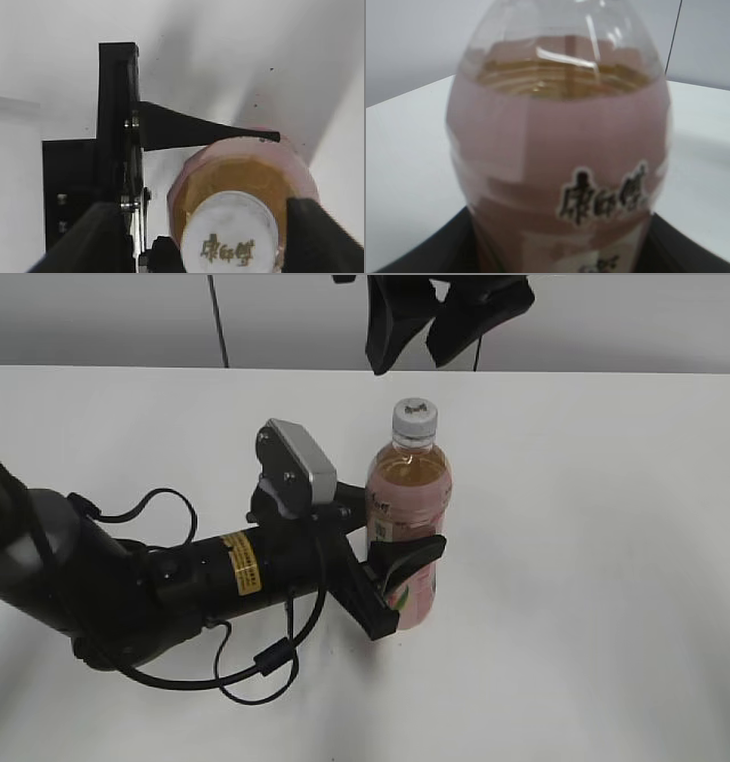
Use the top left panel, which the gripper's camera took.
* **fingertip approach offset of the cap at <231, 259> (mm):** 18
